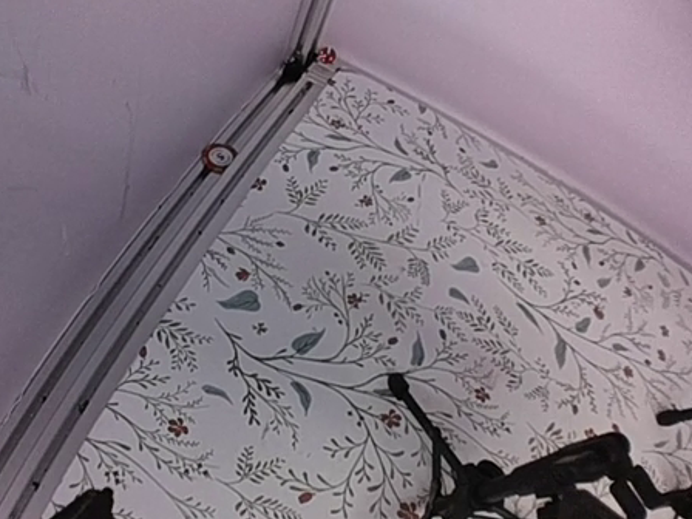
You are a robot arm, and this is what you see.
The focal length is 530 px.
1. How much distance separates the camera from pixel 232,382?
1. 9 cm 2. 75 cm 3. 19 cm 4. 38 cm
4. 38 cm
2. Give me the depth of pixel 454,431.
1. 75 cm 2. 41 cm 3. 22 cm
2. 41 cm
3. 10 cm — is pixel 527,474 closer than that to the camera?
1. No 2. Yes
1. No
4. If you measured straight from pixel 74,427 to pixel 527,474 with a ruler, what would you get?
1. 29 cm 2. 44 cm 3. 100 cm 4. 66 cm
1. 29 cm
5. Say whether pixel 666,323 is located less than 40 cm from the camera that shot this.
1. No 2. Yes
1. No
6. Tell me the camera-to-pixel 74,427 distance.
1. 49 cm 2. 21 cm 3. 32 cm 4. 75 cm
3. 32 cm
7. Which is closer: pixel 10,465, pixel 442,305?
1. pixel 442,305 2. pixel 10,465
2. pixel 10,465
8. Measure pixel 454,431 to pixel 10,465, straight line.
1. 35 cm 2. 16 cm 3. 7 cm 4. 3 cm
1. 35 cm
